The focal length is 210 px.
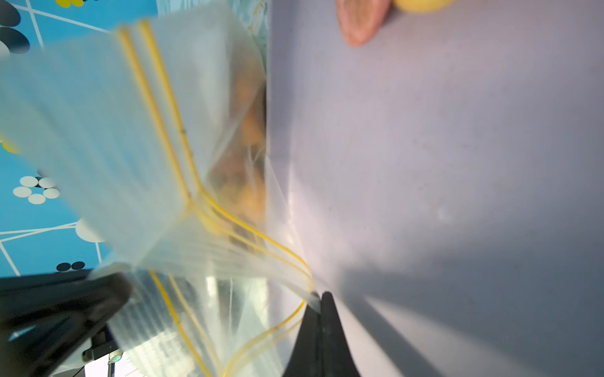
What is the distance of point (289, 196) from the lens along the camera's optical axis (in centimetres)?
11.6

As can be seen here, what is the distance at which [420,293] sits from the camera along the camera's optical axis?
70mm

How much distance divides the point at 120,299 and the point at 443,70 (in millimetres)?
138

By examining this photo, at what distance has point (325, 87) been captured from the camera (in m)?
0.08

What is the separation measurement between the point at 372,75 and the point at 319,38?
0.03 metres

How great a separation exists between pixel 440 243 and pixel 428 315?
0.03 meters

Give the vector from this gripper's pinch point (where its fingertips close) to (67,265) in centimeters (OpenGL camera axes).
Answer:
(-56.8, -12.3, -39.0)

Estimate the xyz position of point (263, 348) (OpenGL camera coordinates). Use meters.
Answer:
(-0.034, -0.103, -0.142)

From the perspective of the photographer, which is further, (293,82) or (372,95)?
(293,82)

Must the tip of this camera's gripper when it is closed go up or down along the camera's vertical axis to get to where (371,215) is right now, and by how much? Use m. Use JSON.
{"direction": "up", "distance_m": 0.040}

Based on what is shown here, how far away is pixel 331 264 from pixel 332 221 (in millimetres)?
23

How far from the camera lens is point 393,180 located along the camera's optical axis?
65 millimetres

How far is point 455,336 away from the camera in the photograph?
6.4 cm

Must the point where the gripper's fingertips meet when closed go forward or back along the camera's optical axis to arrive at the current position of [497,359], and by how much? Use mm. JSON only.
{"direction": "back", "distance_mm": 39}

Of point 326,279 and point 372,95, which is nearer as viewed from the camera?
point 372,95

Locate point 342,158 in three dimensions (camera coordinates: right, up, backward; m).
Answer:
(0.011, 0.009, -0.080)

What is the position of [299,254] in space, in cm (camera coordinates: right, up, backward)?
(-0.8, -3.8, -12.4)

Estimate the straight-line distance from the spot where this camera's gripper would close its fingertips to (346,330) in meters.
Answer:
0.03

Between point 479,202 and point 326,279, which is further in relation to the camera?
point 326,279

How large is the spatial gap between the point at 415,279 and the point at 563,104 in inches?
2.17

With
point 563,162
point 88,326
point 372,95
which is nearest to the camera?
point 563,162

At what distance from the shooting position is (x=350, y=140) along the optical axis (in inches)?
2.94

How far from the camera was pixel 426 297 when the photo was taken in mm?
69

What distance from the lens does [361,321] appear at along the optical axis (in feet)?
0.31

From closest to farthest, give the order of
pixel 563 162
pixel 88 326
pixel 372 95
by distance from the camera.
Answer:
pixel 563 162 < pixel 372 95 < pixel 88 326

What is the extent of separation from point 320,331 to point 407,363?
3.9 cm

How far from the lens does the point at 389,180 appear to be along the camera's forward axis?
0.218 ft
